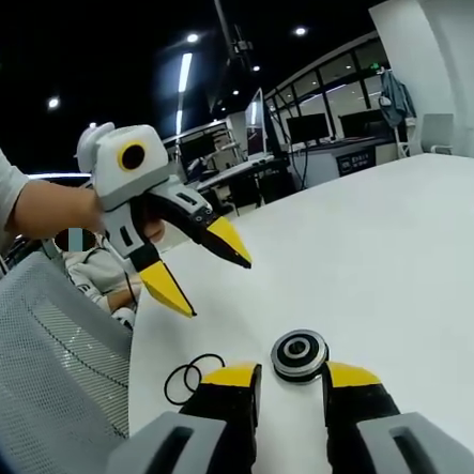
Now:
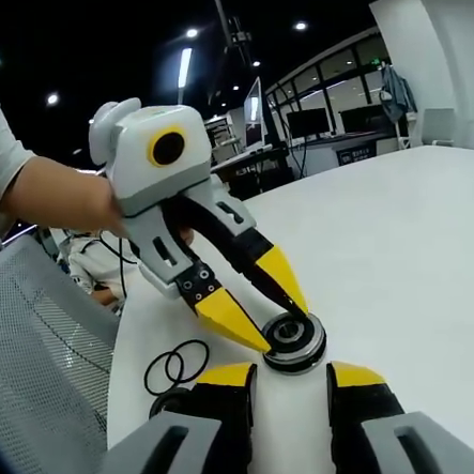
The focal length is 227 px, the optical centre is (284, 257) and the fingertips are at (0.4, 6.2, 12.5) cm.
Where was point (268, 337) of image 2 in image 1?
[278, 353]
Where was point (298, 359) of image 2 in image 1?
[305, 373]
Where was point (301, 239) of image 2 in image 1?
[301, 248]
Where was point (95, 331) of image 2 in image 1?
[110, 344]
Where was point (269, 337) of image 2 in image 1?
[279, 353]
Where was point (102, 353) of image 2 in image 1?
[118, 367]
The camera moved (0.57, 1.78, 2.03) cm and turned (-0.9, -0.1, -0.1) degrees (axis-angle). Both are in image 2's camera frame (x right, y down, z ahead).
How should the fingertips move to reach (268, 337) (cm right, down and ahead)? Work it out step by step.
Same point in image 1: (278, 353)
Lens distortion: too large to triangulate
Depth: about 13.6 cm
Right of the camera: about -1.0 cm
Down from the camera: about 5.0 cm
Offset = (right, down, depth) - fingertips = (-1.0, 5.0, 13.6) - (0.4, 6.2, 12.5) = (-1.4, -1.2, 1.1) cm
Would closing now pinch that exact spot? maybe
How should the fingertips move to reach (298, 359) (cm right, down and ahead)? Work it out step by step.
Same point in image 1: (305, 373)
Lens distortion: too large to triangulate
Depth: about 12.0 cm
Right of the camera: about 0.8 cm
Down from the camera: about 5.9 cm
Offset = (right, down, depth) - fingertips = (0.8, 5.9, 12.0) - (0.4, 6.2, 12.5) = (0.4, -0.3, -0.5) cm
Would closing now pinch that exact spot? yes
